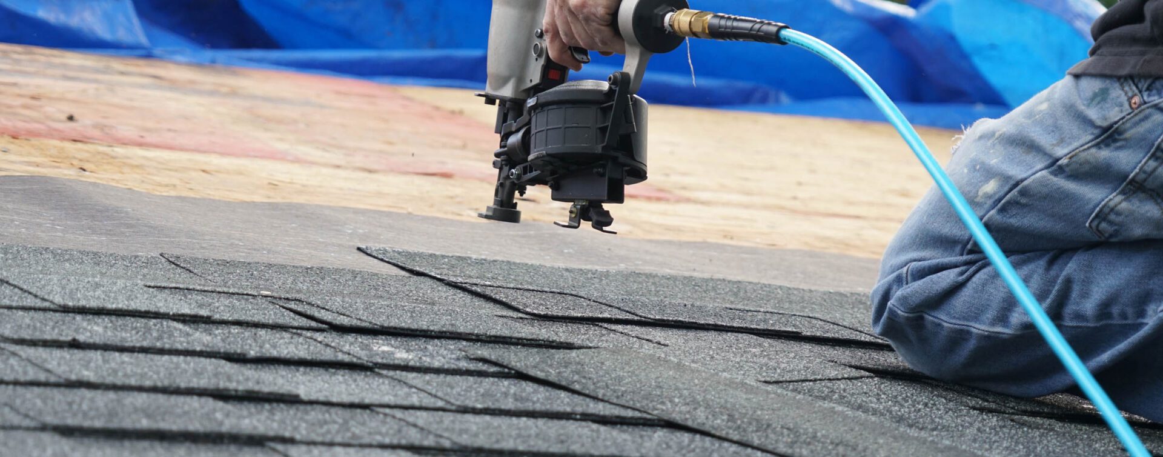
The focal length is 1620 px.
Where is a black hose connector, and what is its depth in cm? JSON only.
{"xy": [744, 29], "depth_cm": 141.0}
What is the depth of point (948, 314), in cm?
147.4
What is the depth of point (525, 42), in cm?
175.2
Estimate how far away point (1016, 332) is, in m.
1.428
